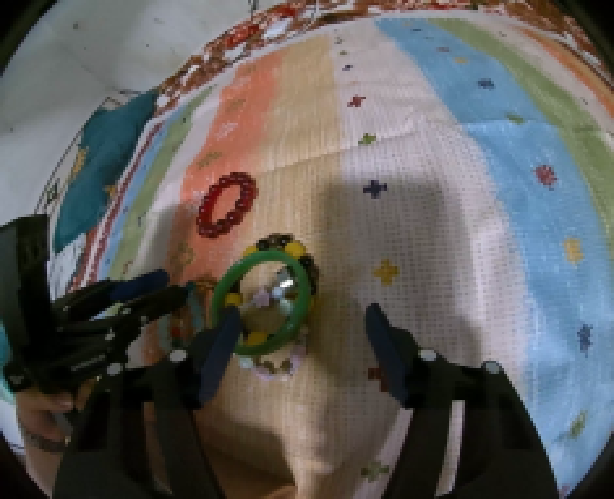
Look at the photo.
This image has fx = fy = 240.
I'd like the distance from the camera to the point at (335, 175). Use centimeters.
17.4 centimetres.
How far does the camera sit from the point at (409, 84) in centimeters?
18.2 centimetres.
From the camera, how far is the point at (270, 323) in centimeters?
15.0 centimetres.
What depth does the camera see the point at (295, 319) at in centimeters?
13.1 centimetres.
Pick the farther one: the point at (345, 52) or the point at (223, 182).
The point at (345, 52).
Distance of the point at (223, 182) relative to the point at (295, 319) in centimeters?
16.7 centimetres.
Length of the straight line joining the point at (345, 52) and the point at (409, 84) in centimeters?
16.4 centimetres.
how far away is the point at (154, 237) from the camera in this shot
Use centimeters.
26.0 centimetres.
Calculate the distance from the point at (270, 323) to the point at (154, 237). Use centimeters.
21.4 centimetres.
